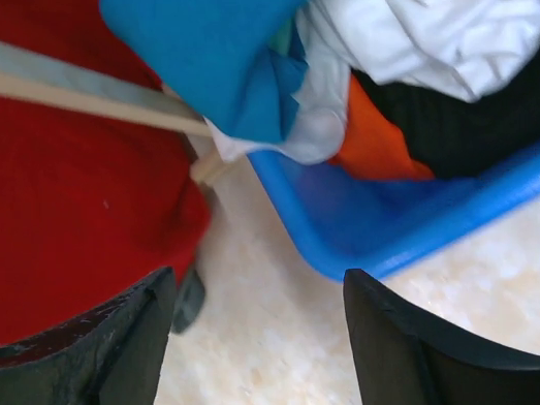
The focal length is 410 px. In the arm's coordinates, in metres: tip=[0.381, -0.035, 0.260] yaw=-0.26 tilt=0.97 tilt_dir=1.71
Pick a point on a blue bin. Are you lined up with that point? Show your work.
Blue bin: pixel (347, 223)
Where the gripper would land if it went straight down: (356, 254)
Offset right in the picture ≈ -0.018 m
Offset up in the picture ≈ 0.019 m
Picture right, in the arm's axes = (cos(yaw), sin(yaw)) = (cos(-0.26), sin(-0.26)) = (0.966, -0.257)
Picture up, in the arm's axes = (-sin(yaw), cos(yaw)) = (0.257, 0.966)
Move = offset right × picture right + offset up × picture up = -0.018 × (0.966, -0.257) + 0.019 × (0.257, 0.966) = (-0.013, 0.023) m
New position = tip + move = (0.381, -0.035) + (-0.013, 0.023) = (0.368, -0.012) m
Length of the move = √((-0.013)² + 0.023²) = 0.026 m
Lined up (within 0.02 m)? 0.026 ≥ 0.02, so no
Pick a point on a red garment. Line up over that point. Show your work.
Red garment: pixel (65, 204)
Where the gripper would land if it went straight down: (356, 254)
Offset right in the picture ≈ -0.164 m
Offset up in the picture ≈ 0.030 m
Picture right, in the arm's axes = (cos(yaw), sin(yaw)) = (cos(-0.26), sin(-0.26)) = (0.966, -0.257)
Picture up, in the arm's axes = (-sin(yaw), cos(yaw)) = (0.257, 0.966)
Move = offset right × picture right + offset up × picture up = -0.164 × (0.966, -0.257) + 0.030 × (0.257, 0.966) = (-0.151, 0.071) m
New position = tip + move = (0.381, -0.035) + (-0.151, 0.071) = (0.230, 0.036) m
Length of the move = √((-0.151)² + 0.071²) = 0.167 m
Lined up already (within 0.02 m)? 0.167 ≥ 0.02, so no
